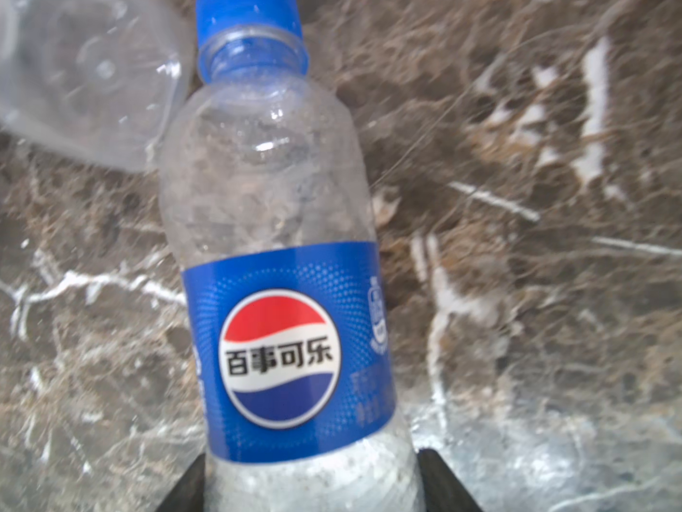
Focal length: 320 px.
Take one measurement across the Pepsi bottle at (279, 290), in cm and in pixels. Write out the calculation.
True span ≈ 4.5 cm
Edge pixels: (188, 302), (380, 277)
Span in pixels = √((380 - 188)² + (302 - 277)²) = 194 px
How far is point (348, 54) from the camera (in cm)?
12.0
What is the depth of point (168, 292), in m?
0.16
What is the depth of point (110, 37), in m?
0.10
